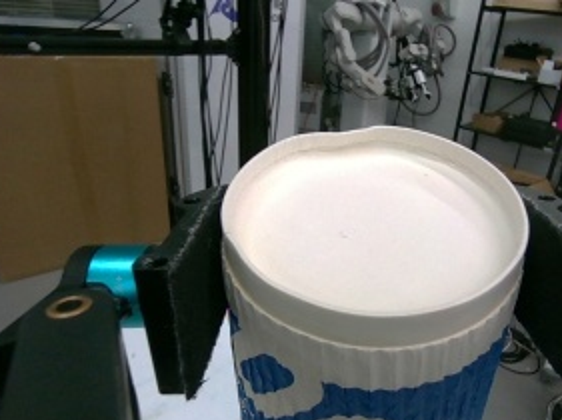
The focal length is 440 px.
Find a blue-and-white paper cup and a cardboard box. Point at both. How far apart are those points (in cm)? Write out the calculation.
Blue-and-white paper cup: at (375, 219), depth ≈ 9.9 cm
Cardboard box: at (55, 117), depth ≈ 168.3 cm
Difference across the image ≈ 118.2 cm
Depth difference = 168.3 - 9.9 = 158.4 cm
Distance = √(difference across the image² + depth difference²) = √(118.2² + 158.4²) = 197.6 cm
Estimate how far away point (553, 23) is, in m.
2.778
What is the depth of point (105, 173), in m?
1.882
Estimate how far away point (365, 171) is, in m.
0.114
